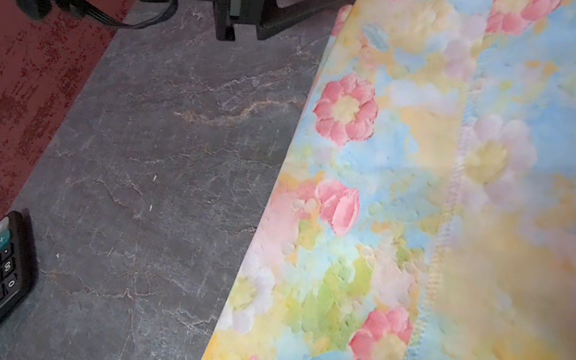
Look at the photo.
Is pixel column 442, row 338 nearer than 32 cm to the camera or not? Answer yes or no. Yes.
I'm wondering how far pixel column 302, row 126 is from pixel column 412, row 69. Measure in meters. 0.082
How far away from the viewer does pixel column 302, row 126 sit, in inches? 10.6
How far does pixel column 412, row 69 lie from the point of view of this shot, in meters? 0.234
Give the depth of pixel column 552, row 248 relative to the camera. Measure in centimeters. 15.2
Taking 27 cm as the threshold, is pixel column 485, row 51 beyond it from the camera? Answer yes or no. No.
